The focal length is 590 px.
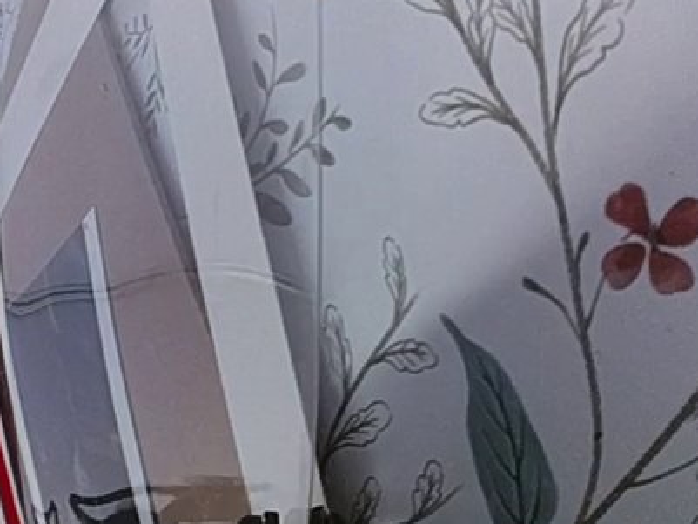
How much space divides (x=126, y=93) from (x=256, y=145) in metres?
0.068

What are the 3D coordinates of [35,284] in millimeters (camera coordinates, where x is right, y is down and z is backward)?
(-149, 12, -256)

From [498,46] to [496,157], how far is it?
0.016 meters

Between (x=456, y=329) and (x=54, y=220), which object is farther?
(x=54, y=220)

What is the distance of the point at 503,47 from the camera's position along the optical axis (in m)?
0.077

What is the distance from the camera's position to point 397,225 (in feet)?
0.309

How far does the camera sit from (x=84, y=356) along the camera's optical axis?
20.6cm

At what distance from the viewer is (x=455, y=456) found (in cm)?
8.9

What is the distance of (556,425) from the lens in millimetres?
76

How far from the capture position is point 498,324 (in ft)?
0.269

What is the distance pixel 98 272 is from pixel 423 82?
0.140 metres

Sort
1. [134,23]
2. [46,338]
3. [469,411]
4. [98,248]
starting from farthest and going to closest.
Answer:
[46,338], [98,248], [134,23], [469,411]

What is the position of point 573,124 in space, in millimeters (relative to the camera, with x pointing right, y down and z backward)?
(29, -17, -71)

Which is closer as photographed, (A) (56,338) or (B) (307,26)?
(B) (307,26)

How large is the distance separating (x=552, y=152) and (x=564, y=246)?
1.2 cm

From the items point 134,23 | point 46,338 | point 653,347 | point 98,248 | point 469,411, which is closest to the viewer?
point 653,347

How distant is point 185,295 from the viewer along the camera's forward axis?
14.1cm

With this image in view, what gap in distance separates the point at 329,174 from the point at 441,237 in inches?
1.04

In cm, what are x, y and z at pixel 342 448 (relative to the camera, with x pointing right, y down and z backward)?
(-0.1, 3.5, -10.7)

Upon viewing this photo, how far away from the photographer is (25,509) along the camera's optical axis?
1.131 ft

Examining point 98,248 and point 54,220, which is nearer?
point 98,248

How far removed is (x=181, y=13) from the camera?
13.5 cm
